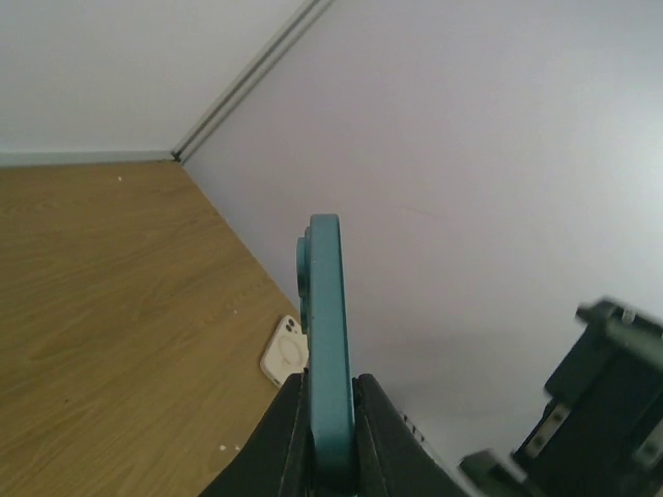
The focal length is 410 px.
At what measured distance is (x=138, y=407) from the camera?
0.436 metres

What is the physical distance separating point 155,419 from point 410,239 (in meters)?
0.527

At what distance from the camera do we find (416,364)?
33.13 inches

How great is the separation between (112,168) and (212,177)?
9.47 inches

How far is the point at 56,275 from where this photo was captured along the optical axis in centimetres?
45.4

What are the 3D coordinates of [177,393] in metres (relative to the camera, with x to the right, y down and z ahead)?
(-0.182, 0.169, 0.483)

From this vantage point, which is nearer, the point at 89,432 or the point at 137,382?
the point at 89,432

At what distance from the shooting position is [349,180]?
30.89 inches

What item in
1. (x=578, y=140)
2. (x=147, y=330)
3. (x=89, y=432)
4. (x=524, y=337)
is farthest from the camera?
(x=524, y=337)

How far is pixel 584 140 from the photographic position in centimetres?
66.1

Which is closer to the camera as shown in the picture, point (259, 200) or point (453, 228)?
point (453, 228)

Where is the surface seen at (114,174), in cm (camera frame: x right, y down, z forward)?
(-33.9, -12.3, 63.5)

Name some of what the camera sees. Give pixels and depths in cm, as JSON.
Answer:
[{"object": "pale case", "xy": [285, 353], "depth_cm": 67.5}, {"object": "phone", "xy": [328, 343], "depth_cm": 7.5}]

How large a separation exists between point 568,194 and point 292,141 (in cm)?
50.5

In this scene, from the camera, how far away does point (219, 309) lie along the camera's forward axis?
634 millimetres

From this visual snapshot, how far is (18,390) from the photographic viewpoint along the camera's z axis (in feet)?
1.179

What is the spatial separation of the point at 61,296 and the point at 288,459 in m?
0.484

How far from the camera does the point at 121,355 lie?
458 millimetres
